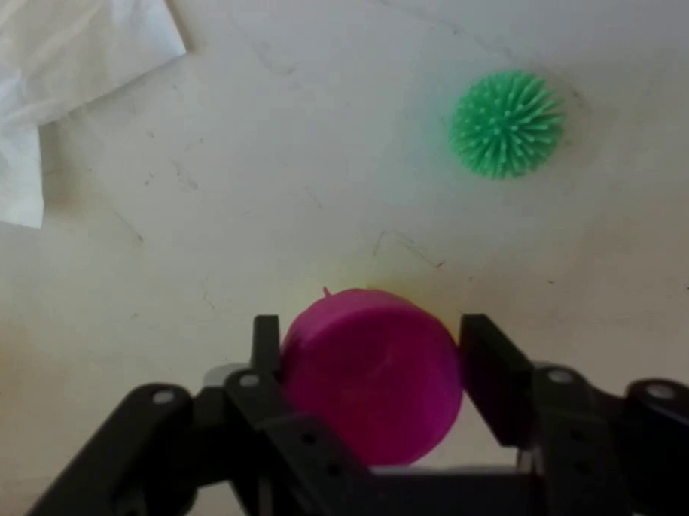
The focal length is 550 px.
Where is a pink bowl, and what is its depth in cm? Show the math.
Pixel: (374, 383)
Edge pixels: (303, 311), (448, 431)
Size in pixels = √((448 - 303)² + (431 - 311)²) = 188 px
Actual size ≈ 6.3 cm
Depth = focal length × actual size / size in pixels = 550 × 6.3 / 188 = 18.4 cm
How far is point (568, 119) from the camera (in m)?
0.22
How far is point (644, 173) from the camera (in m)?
0.23
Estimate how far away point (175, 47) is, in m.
0.19
